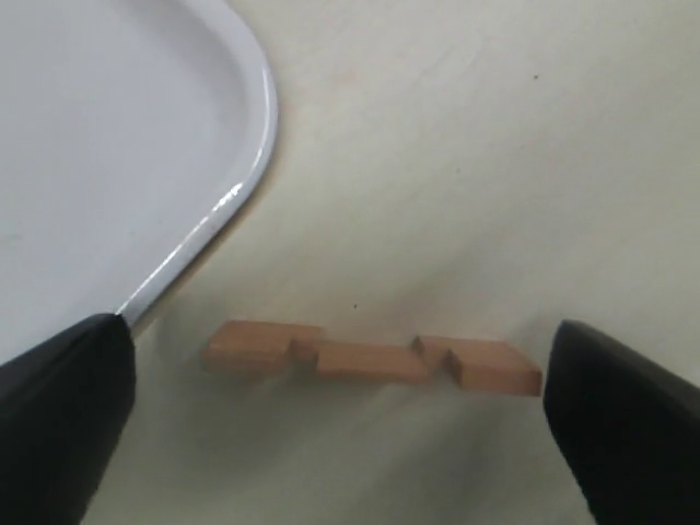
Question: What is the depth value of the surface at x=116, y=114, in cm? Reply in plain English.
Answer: I'd say 13.6 centimeters.

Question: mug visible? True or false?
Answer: false

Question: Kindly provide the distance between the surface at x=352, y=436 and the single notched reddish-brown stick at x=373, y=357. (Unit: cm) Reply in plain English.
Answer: Best guess: 2.5 centimeters.

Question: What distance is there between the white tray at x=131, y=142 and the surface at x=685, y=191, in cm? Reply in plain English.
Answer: Close to 14.1 centimeters.

